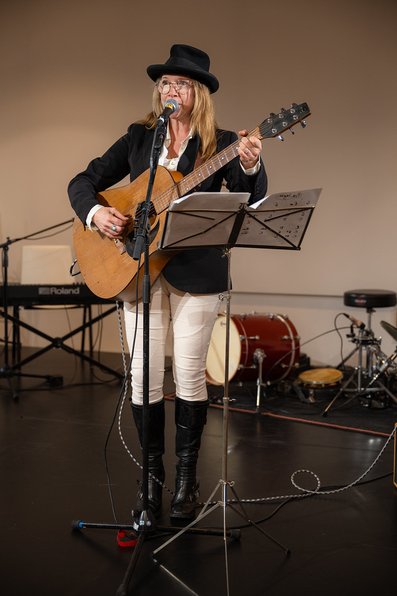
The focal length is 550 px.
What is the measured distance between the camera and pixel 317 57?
499 centimetres

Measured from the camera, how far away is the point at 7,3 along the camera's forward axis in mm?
6184

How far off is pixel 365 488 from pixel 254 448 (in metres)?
0.70

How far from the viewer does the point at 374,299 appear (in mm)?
4141

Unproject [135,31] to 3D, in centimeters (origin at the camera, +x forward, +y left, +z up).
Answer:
(565, 64, 272)

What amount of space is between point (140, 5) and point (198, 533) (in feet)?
17.3

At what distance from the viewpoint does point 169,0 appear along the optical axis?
550 centimetres

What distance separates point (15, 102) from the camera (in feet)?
20.3

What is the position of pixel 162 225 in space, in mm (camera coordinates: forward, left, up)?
(1954, 128, 258)

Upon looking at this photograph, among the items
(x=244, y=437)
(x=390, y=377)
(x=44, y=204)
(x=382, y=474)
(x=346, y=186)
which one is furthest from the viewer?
(x=44, y=204)

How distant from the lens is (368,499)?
7.88 feet

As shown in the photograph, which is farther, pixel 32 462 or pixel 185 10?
pixel 185 10

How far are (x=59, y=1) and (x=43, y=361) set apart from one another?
12.6 feet

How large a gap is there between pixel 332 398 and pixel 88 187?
284cm

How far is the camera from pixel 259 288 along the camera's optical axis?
5371mm

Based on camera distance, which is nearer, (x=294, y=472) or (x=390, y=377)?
(x=294, y=472)

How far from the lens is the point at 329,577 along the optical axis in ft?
5.88

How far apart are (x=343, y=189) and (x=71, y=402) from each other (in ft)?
9.92

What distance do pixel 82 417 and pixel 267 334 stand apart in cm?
153

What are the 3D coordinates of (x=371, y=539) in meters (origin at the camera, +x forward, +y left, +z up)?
(2.05, -0.64, -0.89)

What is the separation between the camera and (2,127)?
623cm

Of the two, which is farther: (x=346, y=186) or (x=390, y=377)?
(x=346, y=186)

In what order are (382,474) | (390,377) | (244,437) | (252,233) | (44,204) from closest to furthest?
(252,233), (382,474), (244,437), (390,377), (44,204)
